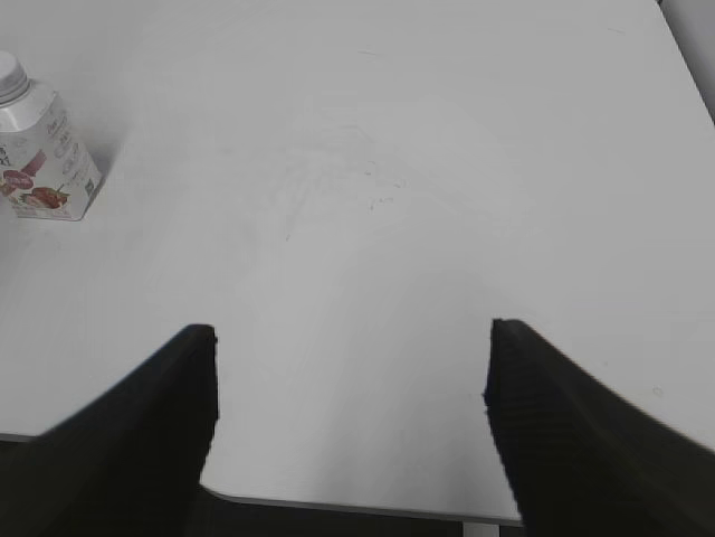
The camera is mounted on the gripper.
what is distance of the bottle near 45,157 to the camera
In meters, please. 0.394 meters.
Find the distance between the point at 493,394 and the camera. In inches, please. 4.6 inches.
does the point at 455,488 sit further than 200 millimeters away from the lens Yes.
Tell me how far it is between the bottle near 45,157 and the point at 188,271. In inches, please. 5.0 inches.
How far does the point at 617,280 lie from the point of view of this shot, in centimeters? 40.7 centimeters.
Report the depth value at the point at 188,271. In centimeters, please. 41.4 centimeters.
